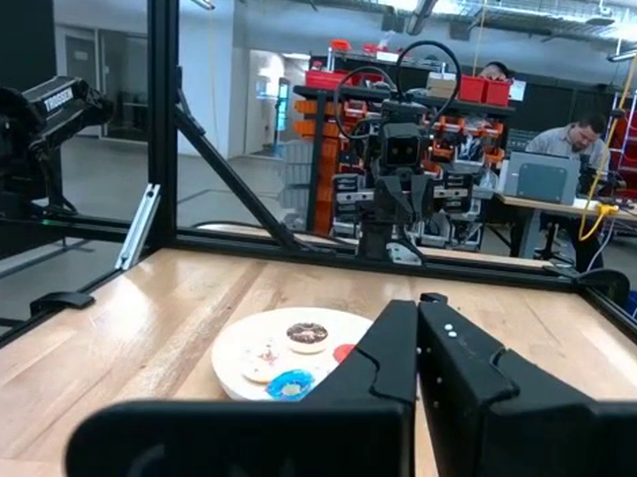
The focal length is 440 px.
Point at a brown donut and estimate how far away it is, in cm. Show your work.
Pixel: (308, 334)
Opposite edges: (286, 333), (327, 333)
Size in pixels = 327 - 286 = 41 px
Actual size: about 4.4 cm
Depth = focal length * actual size / size in pixels = 440 * 4.4 / 41 = 47.2 cm
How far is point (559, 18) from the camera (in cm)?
430.1
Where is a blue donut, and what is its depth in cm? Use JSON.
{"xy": [290, 386], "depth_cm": 37.9}
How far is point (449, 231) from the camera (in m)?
2.227
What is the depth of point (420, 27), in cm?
462.9
